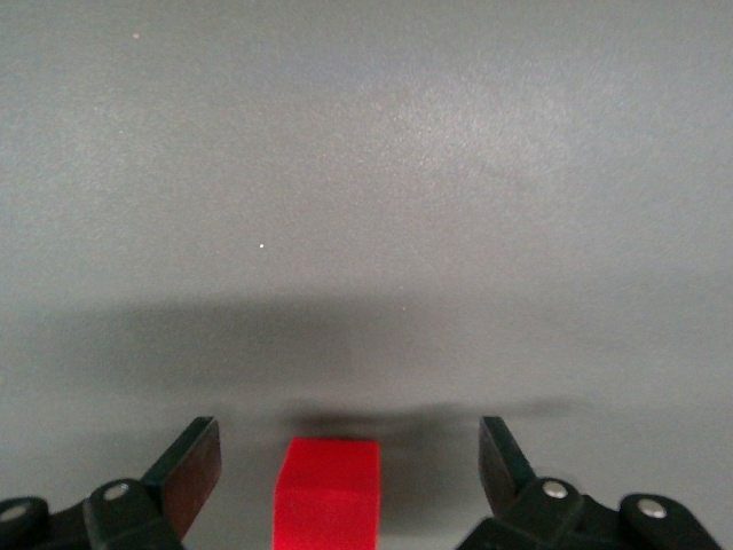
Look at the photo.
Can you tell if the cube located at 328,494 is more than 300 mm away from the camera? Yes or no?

no

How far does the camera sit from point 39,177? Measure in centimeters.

approx. 16.6 cm

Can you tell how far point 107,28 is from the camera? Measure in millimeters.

approx. 161 mm

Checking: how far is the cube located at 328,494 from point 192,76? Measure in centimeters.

approx. 15.5 cm

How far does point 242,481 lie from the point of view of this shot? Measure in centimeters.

approx. 18.0 cm

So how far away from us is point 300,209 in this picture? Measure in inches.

approx. 6.7 in

